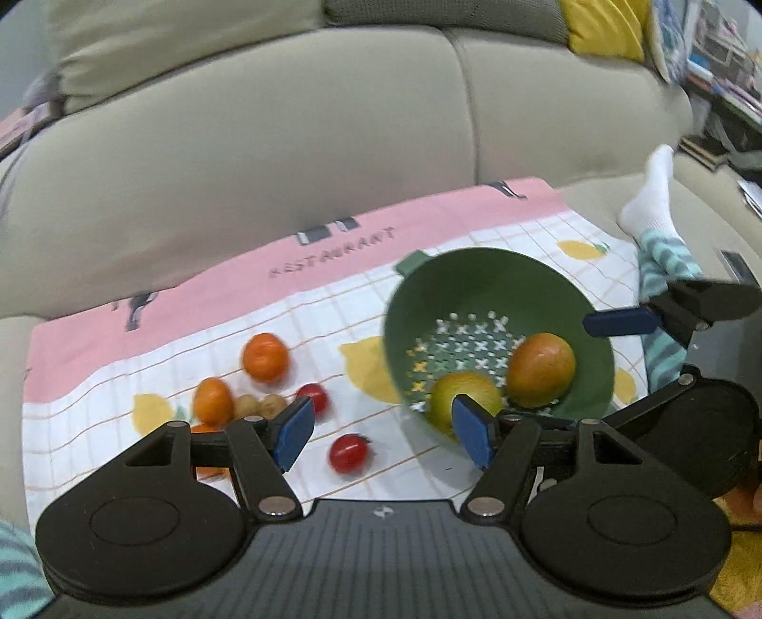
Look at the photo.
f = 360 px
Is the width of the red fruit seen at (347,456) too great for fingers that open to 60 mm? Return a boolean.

false

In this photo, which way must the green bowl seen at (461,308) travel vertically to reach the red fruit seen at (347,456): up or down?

down

